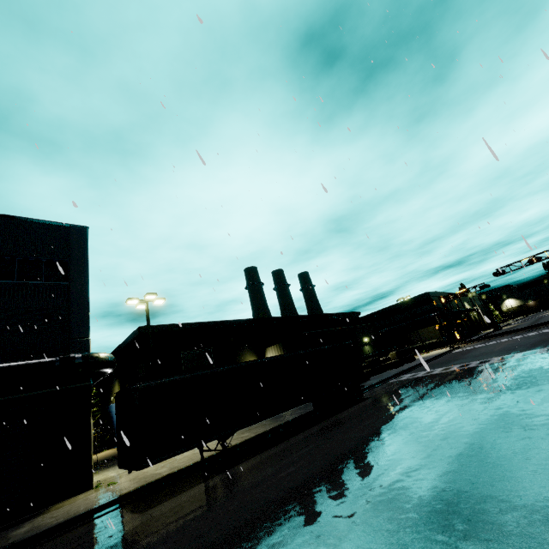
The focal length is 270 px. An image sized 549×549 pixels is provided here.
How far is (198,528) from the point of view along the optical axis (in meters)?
6.82

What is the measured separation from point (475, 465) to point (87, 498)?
1457 cm

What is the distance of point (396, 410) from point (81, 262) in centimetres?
1991

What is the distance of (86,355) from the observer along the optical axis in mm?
14320

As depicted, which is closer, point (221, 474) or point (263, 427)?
point (221, 474)

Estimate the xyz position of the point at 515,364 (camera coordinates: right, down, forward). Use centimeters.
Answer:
(1459, 549, 1664)

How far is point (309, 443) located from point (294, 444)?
2.56 feet

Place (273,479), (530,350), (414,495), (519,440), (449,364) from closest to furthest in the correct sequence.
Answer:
(414,495), (519,440), (273,479), (530,350), (449,364)

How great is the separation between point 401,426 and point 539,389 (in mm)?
5469

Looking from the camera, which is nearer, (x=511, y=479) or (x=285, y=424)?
(x=511, y=479)

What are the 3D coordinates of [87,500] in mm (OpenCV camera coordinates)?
(-7731, 9367, 11375)

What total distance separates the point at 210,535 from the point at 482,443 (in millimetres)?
7148

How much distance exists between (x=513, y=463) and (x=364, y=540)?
376 cm

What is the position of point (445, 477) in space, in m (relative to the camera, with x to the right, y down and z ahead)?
(3.76, 4.46, 6.04)

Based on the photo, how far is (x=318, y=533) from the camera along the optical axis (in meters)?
5.29

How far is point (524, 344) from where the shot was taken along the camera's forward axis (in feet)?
82.6

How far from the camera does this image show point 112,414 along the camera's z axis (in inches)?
1420

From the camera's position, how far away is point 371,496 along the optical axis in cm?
611

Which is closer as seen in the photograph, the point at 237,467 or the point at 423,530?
the point at 423,530

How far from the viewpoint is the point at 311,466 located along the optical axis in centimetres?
900

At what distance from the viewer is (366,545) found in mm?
4598

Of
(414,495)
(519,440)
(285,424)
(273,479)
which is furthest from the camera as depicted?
(285,424)

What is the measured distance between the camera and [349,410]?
16734mm
